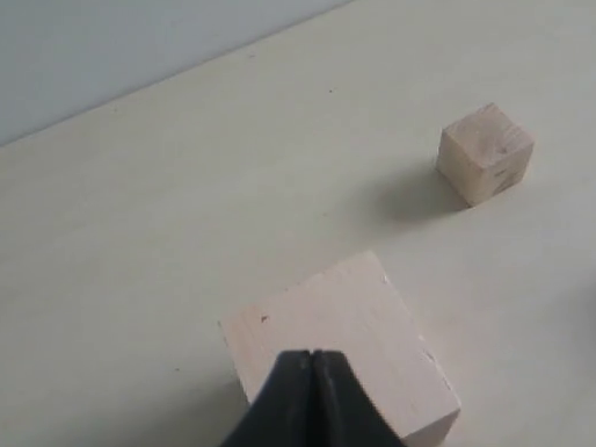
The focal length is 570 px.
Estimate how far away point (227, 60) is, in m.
0.45
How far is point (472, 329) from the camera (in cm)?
32.6
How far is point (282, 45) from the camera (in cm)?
45.7
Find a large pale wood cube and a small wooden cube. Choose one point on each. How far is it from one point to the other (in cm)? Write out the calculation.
Large pale wood cube: pixel (348, 310), depth ≈ 25.4 cm
Small wooden cube: pixel (484, 148), depth ≈ 33.8 cm
Difference in the image plane ≈ 12.1 cm
Depth difference = 33.8 − 25.4 = 8.4 cm
Distance = √(difference in the image plane² + depth difference²) = √(12.1² + 8.4²) = 14.7 cm
